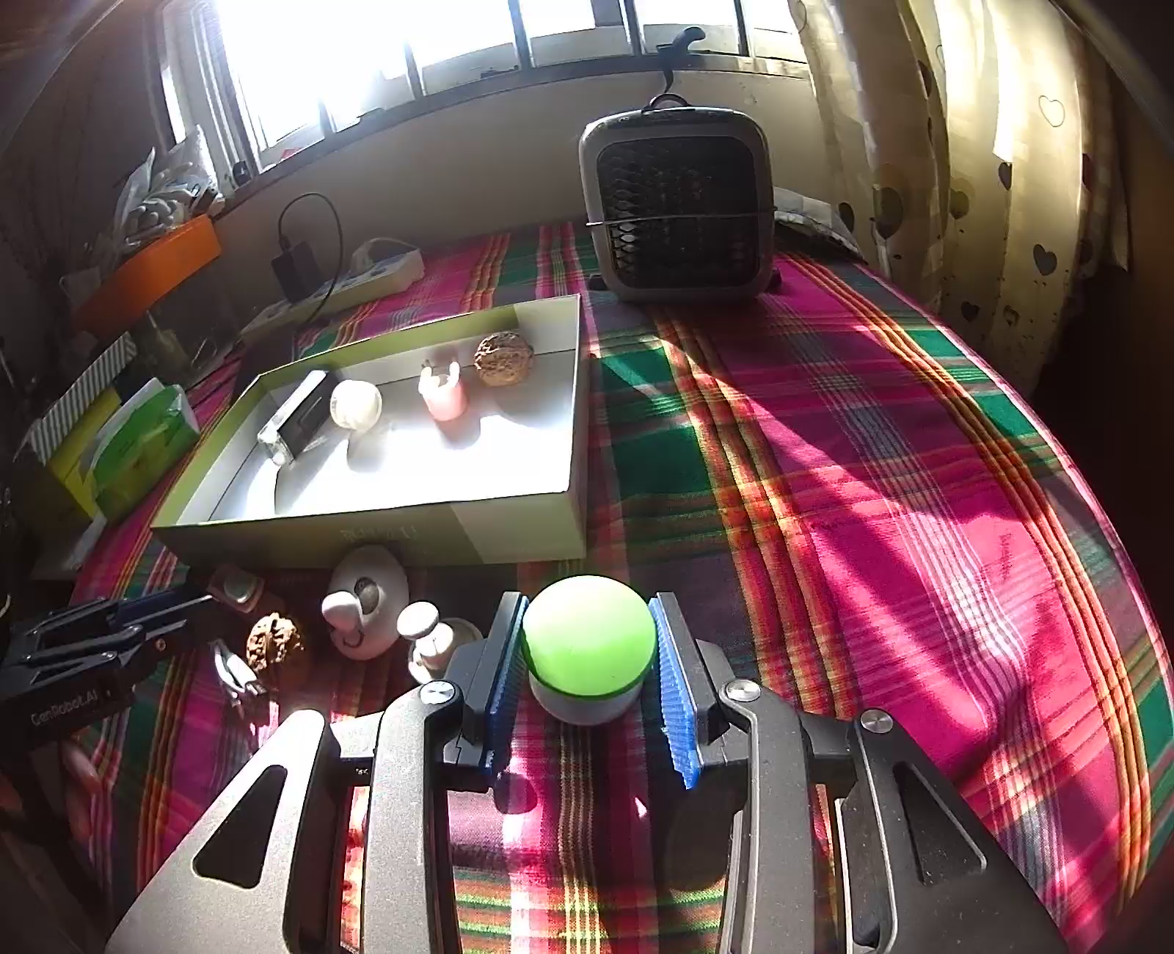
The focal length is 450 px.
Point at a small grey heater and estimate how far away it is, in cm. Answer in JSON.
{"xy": [679, 197], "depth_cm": 22.4}
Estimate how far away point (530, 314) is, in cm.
23.8
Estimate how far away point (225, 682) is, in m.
0.127
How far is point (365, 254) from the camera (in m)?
0.432
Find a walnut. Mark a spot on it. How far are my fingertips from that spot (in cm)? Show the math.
Where the fingertips would meet: at (588, 617), depth ~ 12.9 cm
Walnut: at (503, 359), depth ~ 22.3 cm
Ahead = object depth - fingertip depth = 22.3 - 12.9 = 9.4 cm
Right of the fingertips ~ -4.2 cm
Down from the fingertips ~ -10.5 cm
Total distance = sqrt(ahead**2 + right**2 + down**2) = sqrt(9.4**2 + (-4.2)**2 + (-10.5)**2) = 14.7 cm
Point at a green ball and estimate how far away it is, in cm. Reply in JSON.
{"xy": [588, 630], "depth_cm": 10.6}
